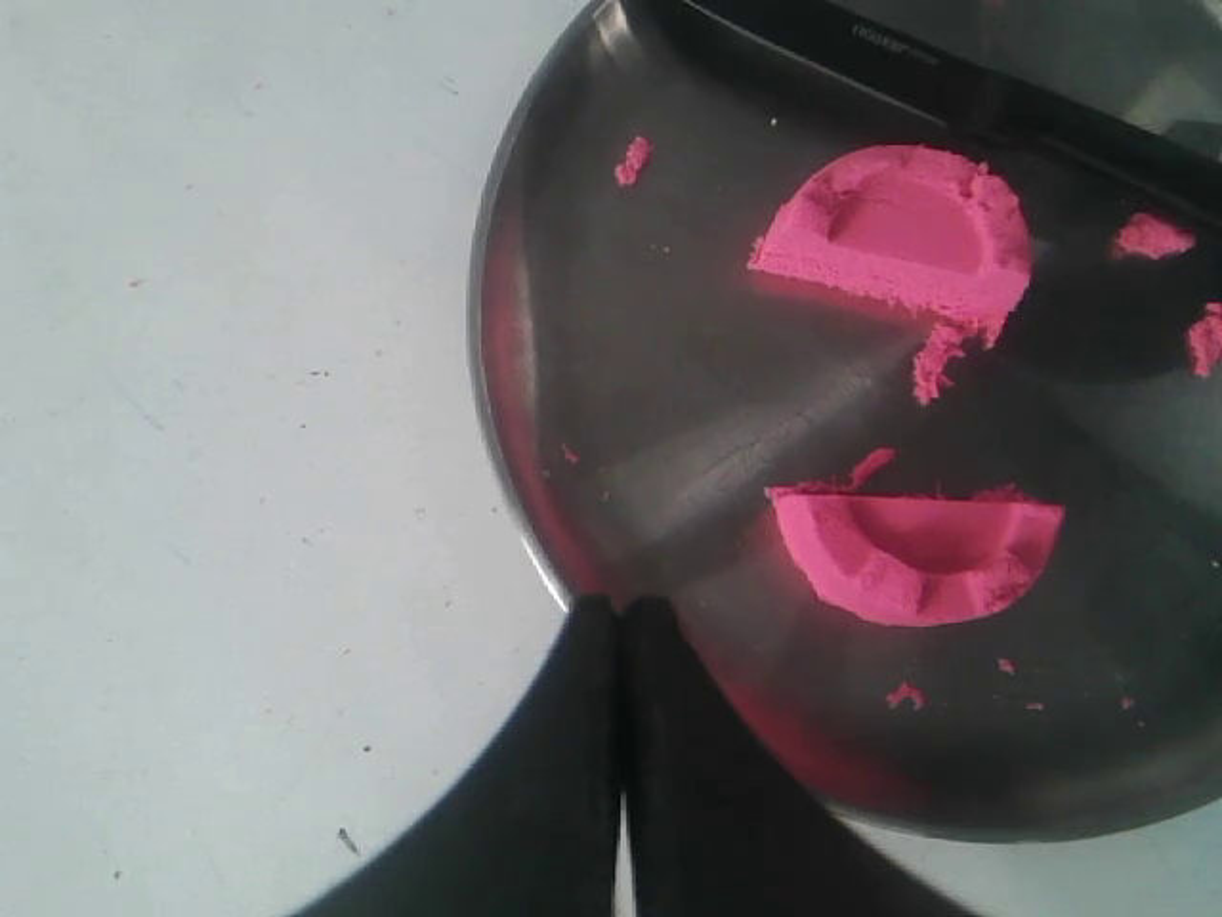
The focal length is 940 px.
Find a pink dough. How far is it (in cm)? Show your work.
Pixel: (1148, 237)
Edges: (1118, 235), (1194, 239)
Apparent span = sqrt((1194 - 1118)^2 + (239 - 235)^2) = 76 px
Real span ≈ 1.8 cm
Distance from the camera = focal length * real span / apparent span = 940 * 1.8 / 76 = 22.3 cm
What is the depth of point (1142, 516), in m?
0.227
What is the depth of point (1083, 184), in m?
0.240
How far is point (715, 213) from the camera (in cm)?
24.9
